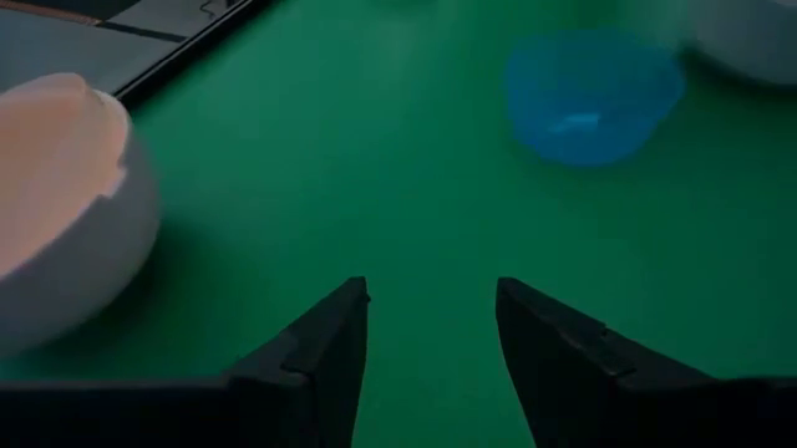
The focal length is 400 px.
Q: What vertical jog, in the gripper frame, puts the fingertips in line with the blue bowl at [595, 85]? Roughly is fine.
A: 5 cm up.
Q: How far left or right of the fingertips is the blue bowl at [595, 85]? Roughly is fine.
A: 15 cm to the right.
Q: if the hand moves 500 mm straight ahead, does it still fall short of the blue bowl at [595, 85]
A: No.
